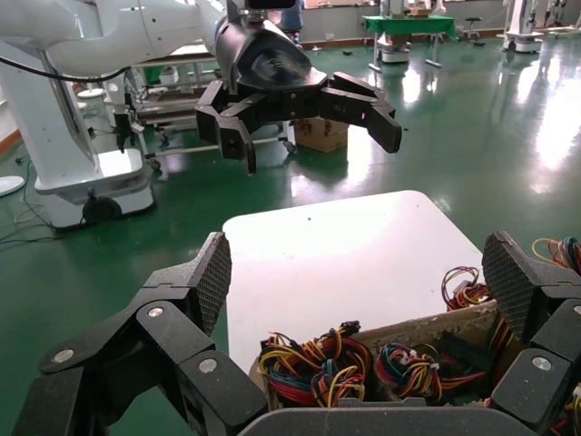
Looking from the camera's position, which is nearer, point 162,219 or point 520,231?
point 520,231

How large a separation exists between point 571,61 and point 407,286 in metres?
6.303

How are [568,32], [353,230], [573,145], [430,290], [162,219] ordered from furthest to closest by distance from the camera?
[568,32]
[573,145]
[162,219]
[353,230]
[430,290]

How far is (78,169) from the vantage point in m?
2.226

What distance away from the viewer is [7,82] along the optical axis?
1907mm

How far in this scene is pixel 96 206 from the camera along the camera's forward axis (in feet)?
7.933

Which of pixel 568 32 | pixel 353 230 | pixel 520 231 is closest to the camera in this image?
pixel 353 230

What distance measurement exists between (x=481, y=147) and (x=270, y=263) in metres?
2.686

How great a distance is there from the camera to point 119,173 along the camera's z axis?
2399 millimetres

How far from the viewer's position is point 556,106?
12.192ft

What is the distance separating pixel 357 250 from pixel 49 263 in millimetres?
1885

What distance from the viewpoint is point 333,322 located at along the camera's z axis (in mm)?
736

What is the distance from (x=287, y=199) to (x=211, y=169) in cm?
77.0

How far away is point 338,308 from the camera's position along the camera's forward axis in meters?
0.768

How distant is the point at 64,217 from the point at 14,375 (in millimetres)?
1061

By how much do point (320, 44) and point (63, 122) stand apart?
5.313 meters

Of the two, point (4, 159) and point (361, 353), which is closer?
point (361, 353)

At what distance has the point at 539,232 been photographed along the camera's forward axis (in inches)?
79.77

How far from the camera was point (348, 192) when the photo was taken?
2.544 meters

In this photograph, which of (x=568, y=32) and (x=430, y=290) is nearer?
(x=430, y=290)

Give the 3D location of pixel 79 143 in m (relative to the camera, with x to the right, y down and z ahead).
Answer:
(-1.087, -0.387, 2.161)

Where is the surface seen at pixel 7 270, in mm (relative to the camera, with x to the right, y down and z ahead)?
(-1436, 268, 2152)

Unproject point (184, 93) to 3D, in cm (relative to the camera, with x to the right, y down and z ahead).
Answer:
(-93.0, -110.9, 363.3)
